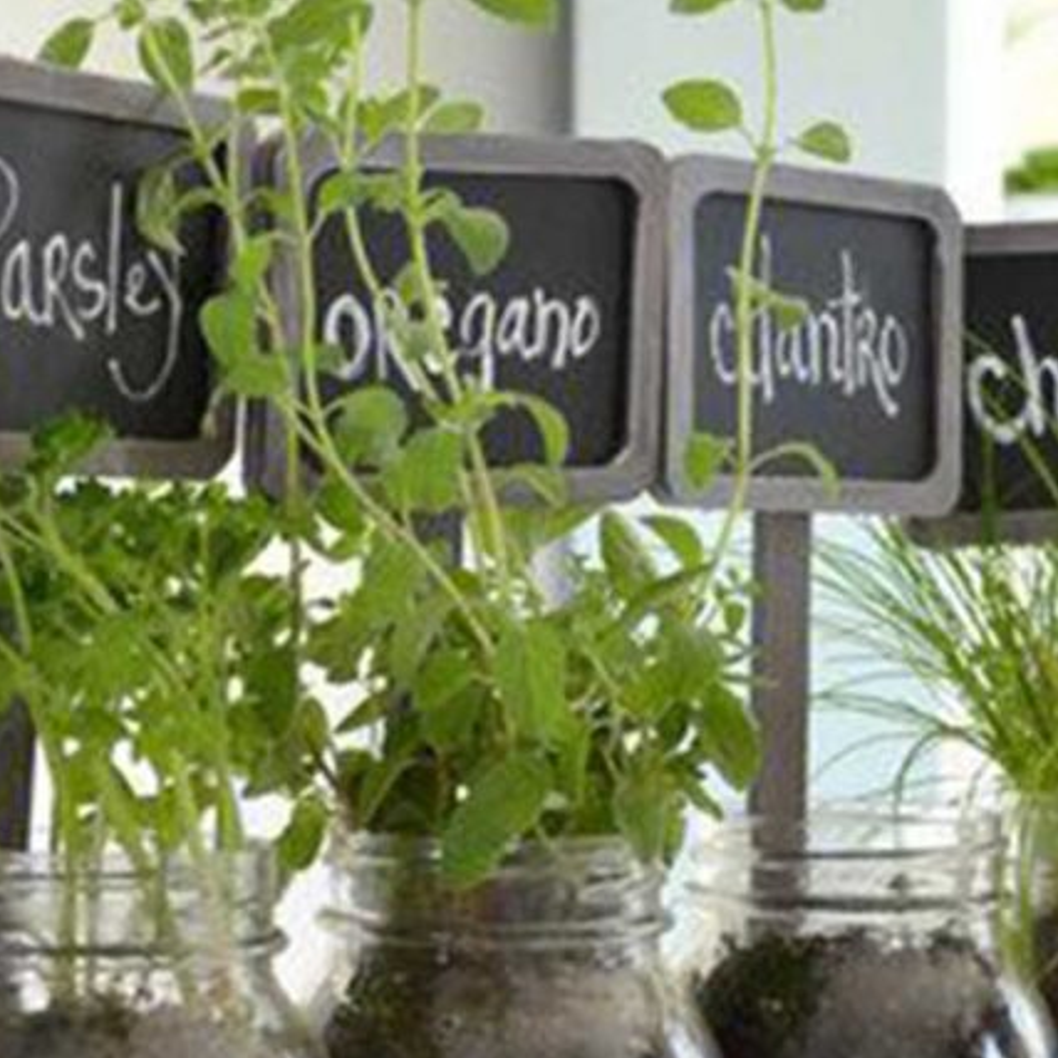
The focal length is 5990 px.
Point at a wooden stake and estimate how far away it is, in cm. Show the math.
Position in the image: (781, 662)
Endpoints: (779, 509), (781, 823)
Size in pixels = √((781 - 779)² + (823 - 509)²) = 314 px
Real size ≈ 7.0 cm
Distance = focal length · real size / size in pixels = 5990 · 7.0 / 314 = 133.5 cm
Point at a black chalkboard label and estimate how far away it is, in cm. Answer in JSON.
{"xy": [45, 253], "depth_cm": 124.5}
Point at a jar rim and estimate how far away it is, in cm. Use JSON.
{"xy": [100, 890], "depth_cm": 118.1}
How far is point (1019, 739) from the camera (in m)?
1.40
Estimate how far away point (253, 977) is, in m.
1.20
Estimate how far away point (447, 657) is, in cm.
122.4
